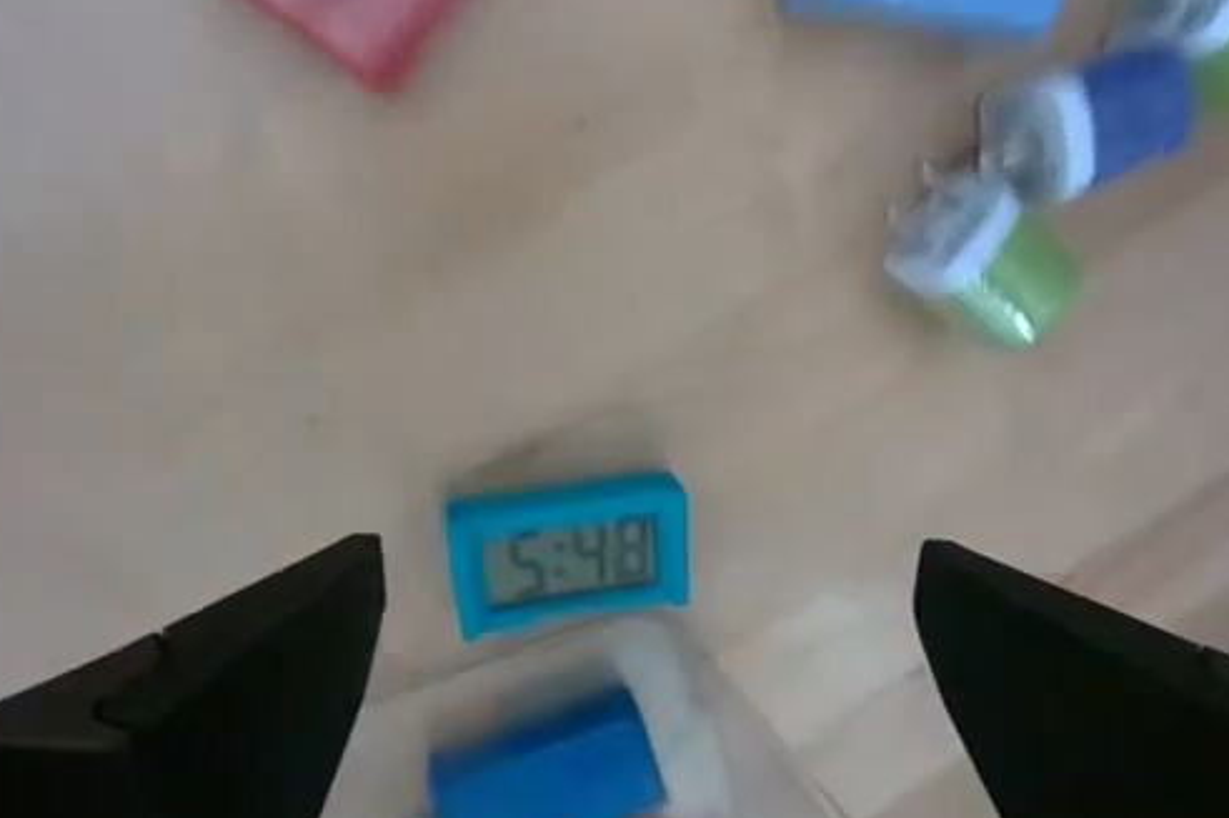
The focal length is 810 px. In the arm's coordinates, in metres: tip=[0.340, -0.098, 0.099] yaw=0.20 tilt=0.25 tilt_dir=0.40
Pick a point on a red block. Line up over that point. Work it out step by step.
Red block: pixel (371, 13)
Where the gripper would land: (508, 387)
Error right in the image ≈ -0.029 m
Error up in the image ≈ 0.082 m
Image right, in the arm's axes = (cos(yaw), sin(yaw)) = (cos(0.20), sin(0.20)) = (0.980, 0.199)
Image up, in the arm's axes = (-sin(yaw), cos(yaw)) = (-0.199, 0.980)
Move = error right · image right + error up · image up = -0.029 · (0.980, 0.199) + 0.082 · (-0.199, 0.980) = (-0.045, 0.075) m
Goal = tip + move = (0.340, -0.098) + (-0.045, 0.075) = (0.295, -0.023) m
Length of the move = √((-0.045)² + 0.075²) = 0.087 m
Already lined up (within 0.02 m)? 0.087 ≥ 0.02, so no
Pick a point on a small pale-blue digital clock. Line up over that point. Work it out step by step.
Small pale-blue digital clock: pixel (566, 549)
Where the gripper would land: (508, 387)
Error right in the image ≈ 0.011 m
Error up in the image ≈ -0.040 m
Image right, in the arm's axes = (cos(yaw), sin(yaw)) = (cos(0.20), sin(0.20)) = (0.980, 0.199)
Image up, in the arm's axes = (-sin(yaw), cos(yaw)) = (-0.199, 0.980)
Move = error right · image right + error up · image up = 0.011 · (0.980, 0.199) + (-0.040) · (-0.199, 0.980) = (0.019, -0.037) m
Goal = tip + move = (0.340, -0.098) + (0.019, -0.037) = (0.359, -0.135) m
Length of the move = √(0.019² + (-0.037)²) = 0.042 m
Already lined up (within 0.02 m)? 0.042 ≥ 0.02, so no
